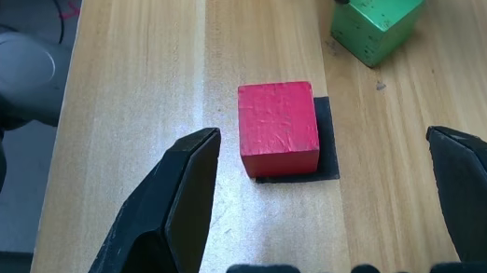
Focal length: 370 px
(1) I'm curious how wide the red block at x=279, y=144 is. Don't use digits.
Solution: Four centimetres.
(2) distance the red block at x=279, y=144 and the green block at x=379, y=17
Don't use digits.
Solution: Ten centimetres.
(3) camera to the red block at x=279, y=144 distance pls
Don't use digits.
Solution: Eighteen centimetres.
